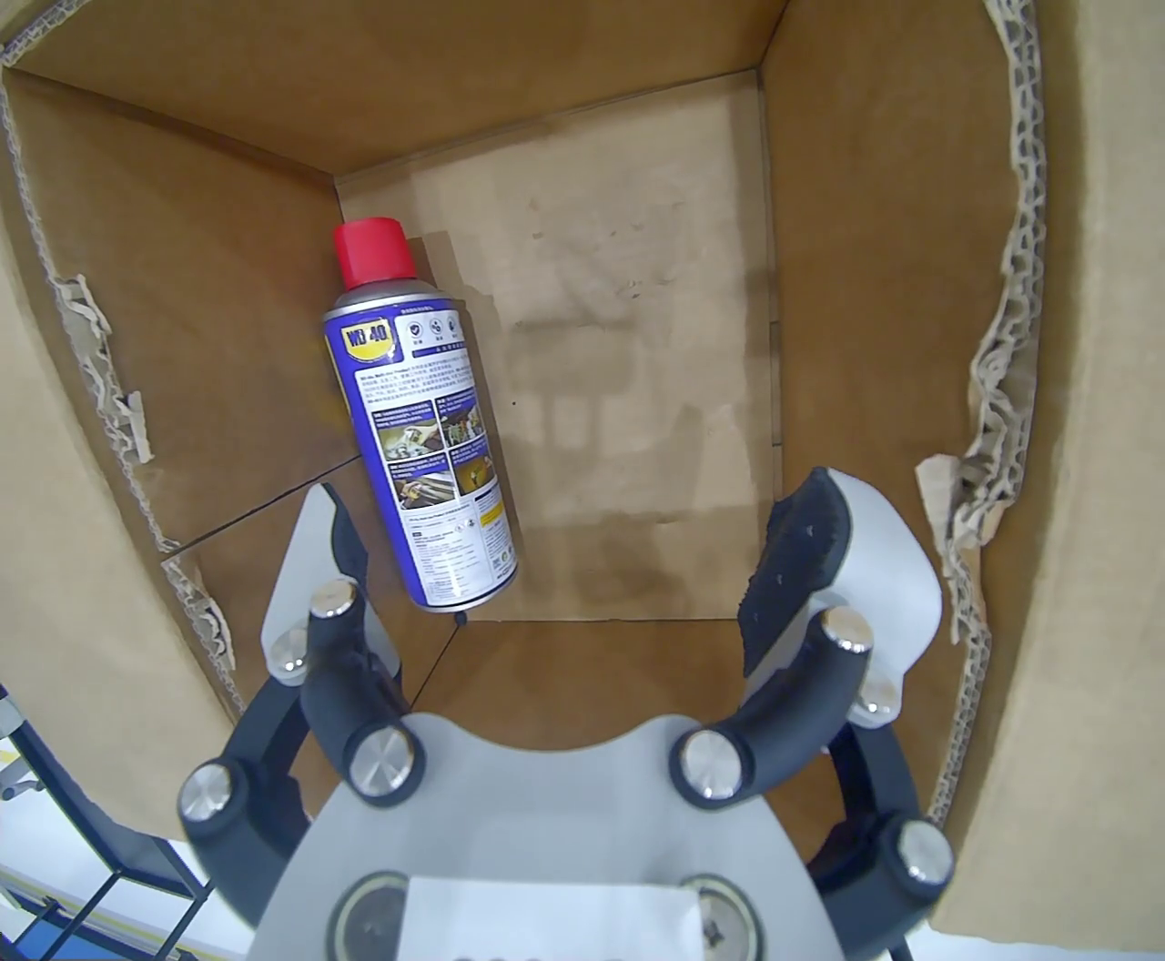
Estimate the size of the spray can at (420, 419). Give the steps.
True size ≈ 19.2 cm
Edge pixels: (360, 220), (476, 605)
Size in the image = √((476 - 360)² + (605 - 220)²) = 402 px
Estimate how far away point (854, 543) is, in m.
0.074
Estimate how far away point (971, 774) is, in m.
0.097
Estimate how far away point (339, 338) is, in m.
0.192
